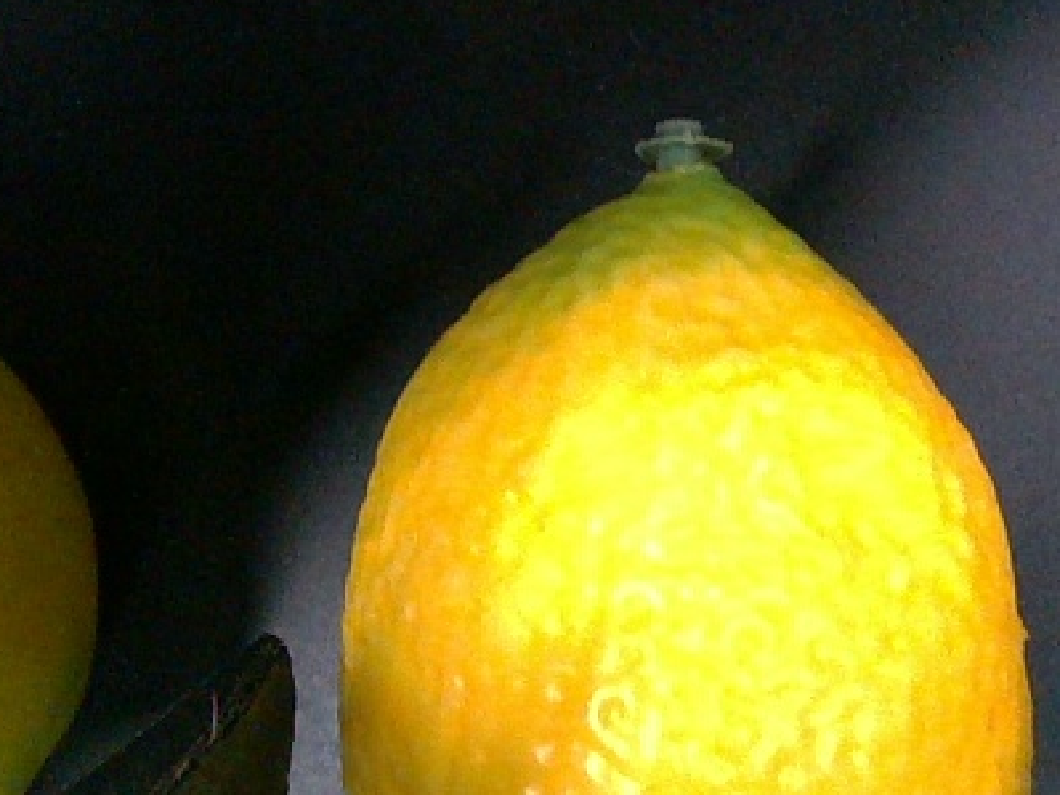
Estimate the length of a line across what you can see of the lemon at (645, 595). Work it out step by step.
Real span ≈ 5.4 cm
Edge pixels: (346, 595), (1016, 595)
Span in the image = 1016 - 346 = 670 px
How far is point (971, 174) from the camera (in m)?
0.13
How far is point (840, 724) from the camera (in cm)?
7.2
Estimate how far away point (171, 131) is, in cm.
14.3
